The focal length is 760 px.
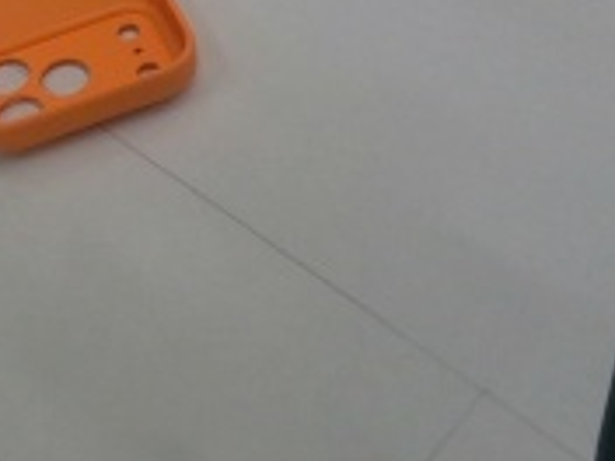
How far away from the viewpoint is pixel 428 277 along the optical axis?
0.689 feet

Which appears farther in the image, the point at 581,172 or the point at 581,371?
the point at 581,172

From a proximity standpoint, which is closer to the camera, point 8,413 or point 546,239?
point 8,413

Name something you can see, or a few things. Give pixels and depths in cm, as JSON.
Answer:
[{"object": "case", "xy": [43, 1], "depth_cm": 25.9}]

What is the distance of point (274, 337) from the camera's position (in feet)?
0.649

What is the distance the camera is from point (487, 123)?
0.239 metres

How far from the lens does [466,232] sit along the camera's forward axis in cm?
21.9

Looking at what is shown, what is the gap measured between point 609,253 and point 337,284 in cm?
7.1

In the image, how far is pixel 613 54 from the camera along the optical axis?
0.840 ft

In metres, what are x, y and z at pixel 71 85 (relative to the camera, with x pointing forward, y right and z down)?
(0.241, -0.077, -0.048)

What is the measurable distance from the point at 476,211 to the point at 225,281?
0.235ft

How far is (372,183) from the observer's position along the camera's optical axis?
226 millimetres

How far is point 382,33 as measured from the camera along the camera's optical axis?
0.847 ft

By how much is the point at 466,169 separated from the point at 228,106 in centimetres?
7.2

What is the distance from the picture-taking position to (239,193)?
0.222 meters

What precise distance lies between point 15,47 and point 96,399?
12.9cm

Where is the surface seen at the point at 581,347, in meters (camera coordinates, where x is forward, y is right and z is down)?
(0.202, 0.066, 0.029)

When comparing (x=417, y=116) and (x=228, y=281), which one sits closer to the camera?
(x=228, y=281)
